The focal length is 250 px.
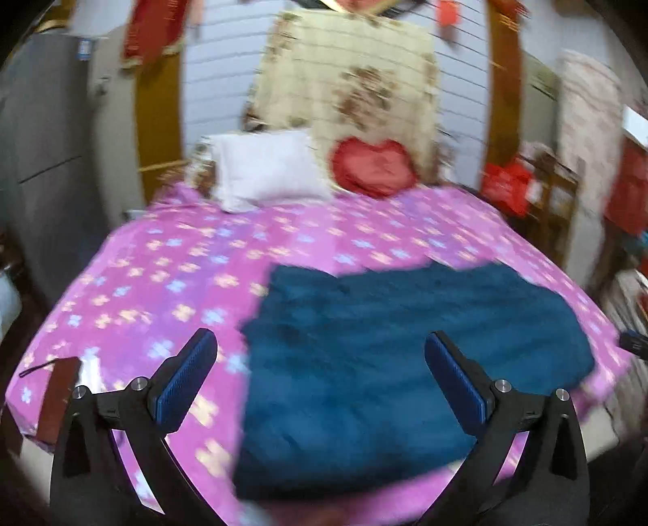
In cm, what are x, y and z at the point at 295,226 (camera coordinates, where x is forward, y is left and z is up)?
(71.7, 7.3, 11.0)

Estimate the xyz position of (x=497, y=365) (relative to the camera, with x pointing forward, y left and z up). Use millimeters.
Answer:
(218, -206, -118)

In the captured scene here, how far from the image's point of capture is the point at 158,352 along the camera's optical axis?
0.308 metres

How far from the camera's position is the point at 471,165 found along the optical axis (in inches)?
50.19

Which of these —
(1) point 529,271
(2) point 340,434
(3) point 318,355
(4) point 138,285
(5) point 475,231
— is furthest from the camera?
(5) point 475,231

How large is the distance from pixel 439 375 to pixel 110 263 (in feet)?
2.421

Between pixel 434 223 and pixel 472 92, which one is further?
pixel 472 92

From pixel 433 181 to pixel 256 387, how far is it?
125.3 centimetres

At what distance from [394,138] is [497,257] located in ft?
2.777

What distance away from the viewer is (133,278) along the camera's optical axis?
0.457 meters

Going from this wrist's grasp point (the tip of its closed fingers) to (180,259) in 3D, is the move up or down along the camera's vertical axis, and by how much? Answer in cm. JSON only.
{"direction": "up", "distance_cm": 4.5}

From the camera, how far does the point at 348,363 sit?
25.0 centimetres

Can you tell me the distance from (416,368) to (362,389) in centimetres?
6.3

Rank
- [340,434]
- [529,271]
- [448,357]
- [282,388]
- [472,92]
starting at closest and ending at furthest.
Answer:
[448,357] < [340,434] < [282,388] < [529,271] < [472,92]

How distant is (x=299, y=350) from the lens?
261 mm

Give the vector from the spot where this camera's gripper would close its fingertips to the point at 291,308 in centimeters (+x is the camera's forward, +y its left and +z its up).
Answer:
(20.2, 3.9, -2.5)

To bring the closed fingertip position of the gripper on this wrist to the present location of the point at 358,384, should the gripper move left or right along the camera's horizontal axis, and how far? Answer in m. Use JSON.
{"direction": "right", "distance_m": 0.038}

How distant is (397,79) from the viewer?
918mm

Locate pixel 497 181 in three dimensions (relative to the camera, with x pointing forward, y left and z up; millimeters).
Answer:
(1180, -1080, 508)

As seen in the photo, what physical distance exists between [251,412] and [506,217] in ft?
4.918

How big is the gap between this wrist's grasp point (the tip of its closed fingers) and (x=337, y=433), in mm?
130

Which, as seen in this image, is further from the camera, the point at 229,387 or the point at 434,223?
the point at 434,223

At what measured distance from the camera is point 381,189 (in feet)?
3.603

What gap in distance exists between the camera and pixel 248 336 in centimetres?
26.7

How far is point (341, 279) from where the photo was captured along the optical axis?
397mm

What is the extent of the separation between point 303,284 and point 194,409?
24.7 centimetres

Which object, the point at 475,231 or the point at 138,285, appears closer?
the point at 138,285
